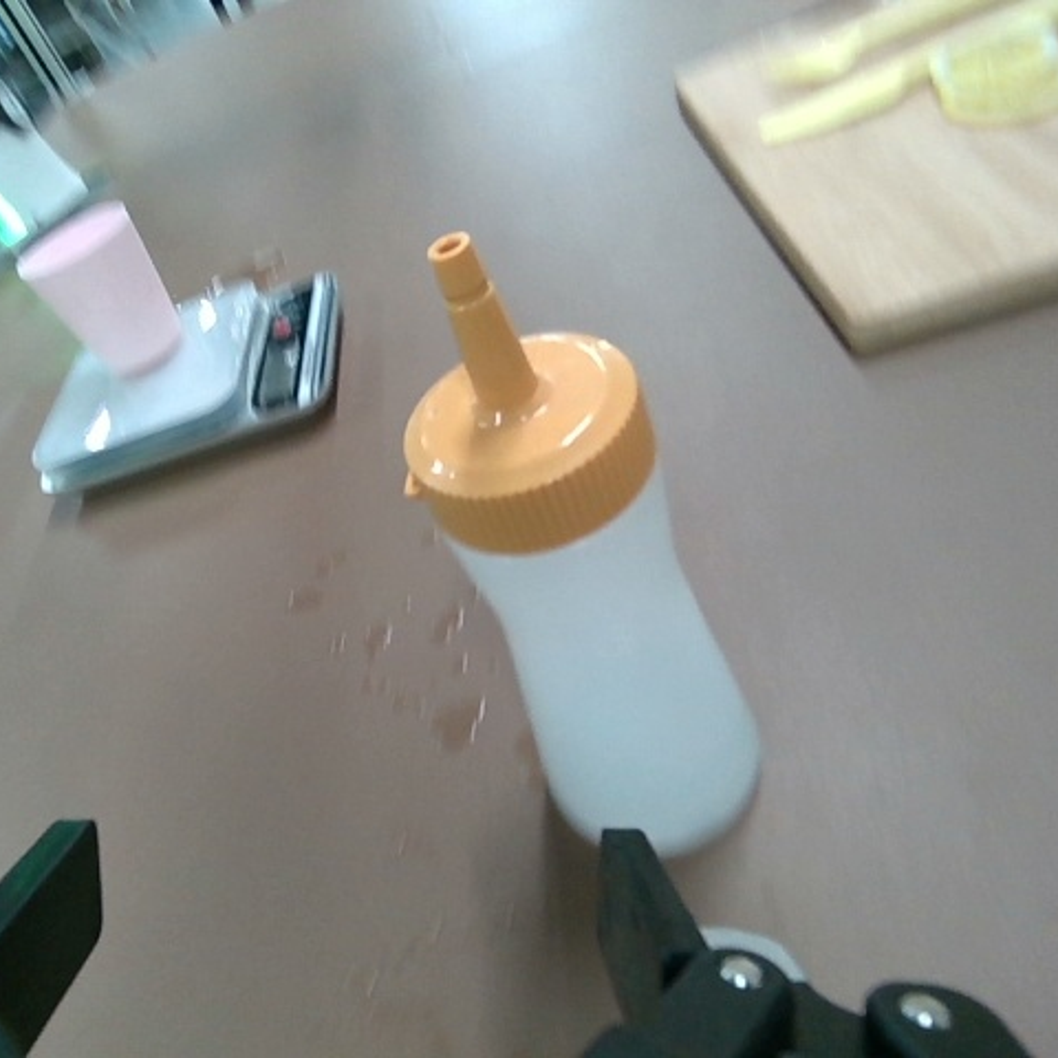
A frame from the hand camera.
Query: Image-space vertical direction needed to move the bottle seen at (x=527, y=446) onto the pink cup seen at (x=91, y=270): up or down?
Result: up
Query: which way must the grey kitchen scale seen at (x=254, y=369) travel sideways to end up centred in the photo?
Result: right
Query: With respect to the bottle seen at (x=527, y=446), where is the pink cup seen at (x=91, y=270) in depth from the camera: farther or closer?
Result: farther
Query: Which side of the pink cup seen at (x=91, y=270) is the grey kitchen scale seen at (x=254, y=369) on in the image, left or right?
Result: right
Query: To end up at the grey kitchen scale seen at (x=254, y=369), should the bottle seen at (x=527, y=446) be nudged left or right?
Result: left
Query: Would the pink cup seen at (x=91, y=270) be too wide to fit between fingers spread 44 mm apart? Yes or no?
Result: Yes.
